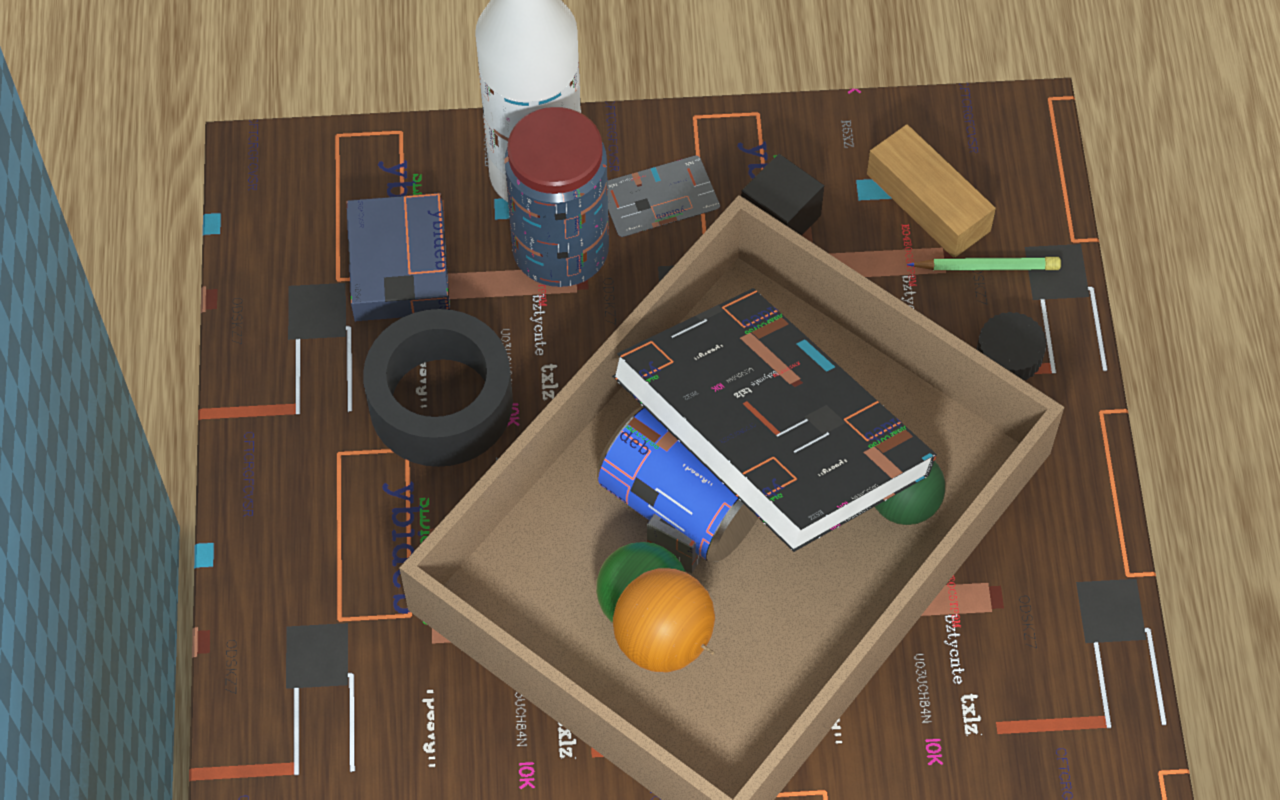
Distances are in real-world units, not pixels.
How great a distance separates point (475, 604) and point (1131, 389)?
1188 millimetres

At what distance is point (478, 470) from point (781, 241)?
11.43 inches

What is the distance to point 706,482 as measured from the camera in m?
1.858

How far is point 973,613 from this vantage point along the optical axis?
6.206ft

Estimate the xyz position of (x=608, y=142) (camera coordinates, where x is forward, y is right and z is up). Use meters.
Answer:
(2.090, -0.026, 0.210)

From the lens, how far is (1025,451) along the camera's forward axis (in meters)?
1.871

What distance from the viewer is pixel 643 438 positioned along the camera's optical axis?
1.875 m

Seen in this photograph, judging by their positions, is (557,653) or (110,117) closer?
(557,653)

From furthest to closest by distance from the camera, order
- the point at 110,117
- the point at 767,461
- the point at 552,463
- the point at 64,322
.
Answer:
the point at 110,117, the point at 64,322, the point at 552,463, the point at 767,461

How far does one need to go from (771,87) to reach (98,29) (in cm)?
81.5

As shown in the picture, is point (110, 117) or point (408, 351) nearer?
point (408, 351)

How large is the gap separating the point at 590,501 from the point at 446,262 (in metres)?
0.236

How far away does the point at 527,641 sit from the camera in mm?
1879

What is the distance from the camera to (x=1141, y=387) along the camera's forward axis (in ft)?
9.392

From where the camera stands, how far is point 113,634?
2.361 meters

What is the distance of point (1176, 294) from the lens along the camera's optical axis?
2920 millimetres

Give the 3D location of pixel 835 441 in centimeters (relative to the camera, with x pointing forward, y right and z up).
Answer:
(184.9, 14.1, -3.0)

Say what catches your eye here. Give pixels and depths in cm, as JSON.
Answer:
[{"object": "cap", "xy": [1013, 343], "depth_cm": 197.6}, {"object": "box", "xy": [397, 256], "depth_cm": 200.6}]
